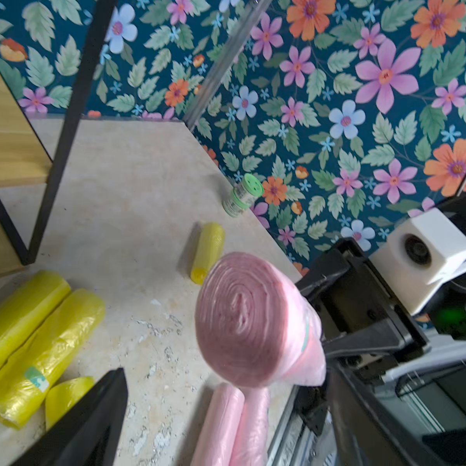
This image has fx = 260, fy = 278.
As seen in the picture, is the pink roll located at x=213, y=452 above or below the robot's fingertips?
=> Below.
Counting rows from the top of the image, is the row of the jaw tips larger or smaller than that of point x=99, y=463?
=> Smaller.
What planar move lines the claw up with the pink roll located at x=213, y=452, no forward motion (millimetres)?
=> Left 26mm, down 307mm.
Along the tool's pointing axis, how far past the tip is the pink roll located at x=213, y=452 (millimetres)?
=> Around 123mm.
